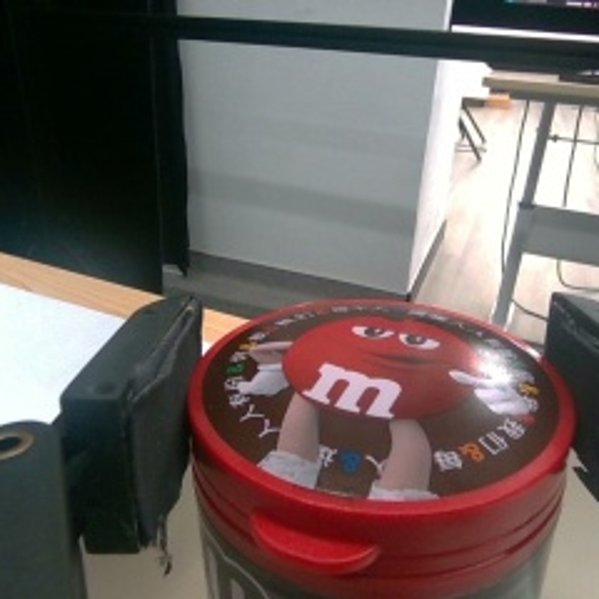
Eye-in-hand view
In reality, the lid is 2 inches wide.
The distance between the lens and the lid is 3 inches.
